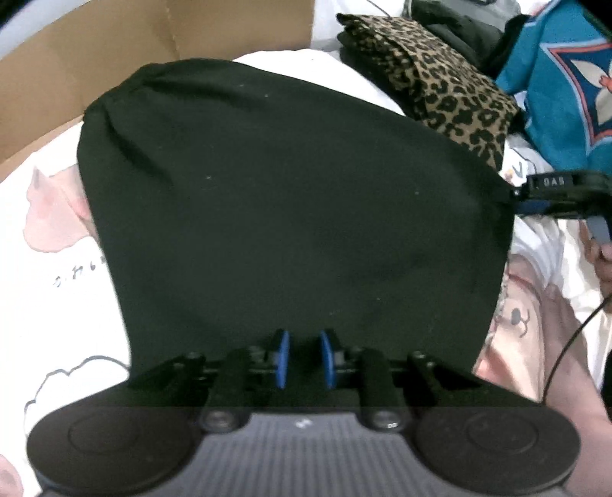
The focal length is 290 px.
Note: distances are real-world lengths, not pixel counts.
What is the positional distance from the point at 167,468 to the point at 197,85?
297 millimetres

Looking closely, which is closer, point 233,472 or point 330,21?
point 233,472

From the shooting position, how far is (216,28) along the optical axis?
1.006 feet

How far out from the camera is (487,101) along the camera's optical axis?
246 millimetres

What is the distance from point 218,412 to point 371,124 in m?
0.244

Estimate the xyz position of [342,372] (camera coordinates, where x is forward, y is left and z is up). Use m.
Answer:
(0.091, -0.012, -0.037)

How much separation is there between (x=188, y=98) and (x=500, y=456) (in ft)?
1.058

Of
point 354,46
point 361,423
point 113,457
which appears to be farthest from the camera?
point 354,46

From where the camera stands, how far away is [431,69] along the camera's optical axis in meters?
0.238

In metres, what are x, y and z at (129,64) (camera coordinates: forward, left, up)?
(0.306, 0.295, 0.328)

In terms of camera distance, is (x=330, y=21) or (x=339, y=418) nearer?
(x=339, y=418)

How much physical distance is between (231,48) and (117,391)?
0.493 meters

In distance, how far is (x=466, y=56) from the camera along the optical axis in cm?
32.9

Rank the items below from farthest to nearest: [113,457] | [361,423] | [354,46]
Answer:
[354,46], [361,423], [113,457]

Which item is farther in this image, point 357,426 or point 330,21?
point 330,21

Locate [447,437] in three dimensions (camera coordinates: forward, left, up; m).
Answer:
(0.049, -0.031, -0.039)

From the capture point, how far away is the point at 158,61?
32.5 cm

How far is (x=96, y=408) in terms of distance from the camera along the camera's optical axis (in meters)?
0.052

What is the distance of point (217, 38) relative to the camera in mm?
326

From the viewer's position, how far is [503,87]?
11.35 inches

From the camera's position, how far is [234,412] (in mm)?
60

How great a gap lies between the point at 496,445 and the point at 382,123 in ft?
0.817
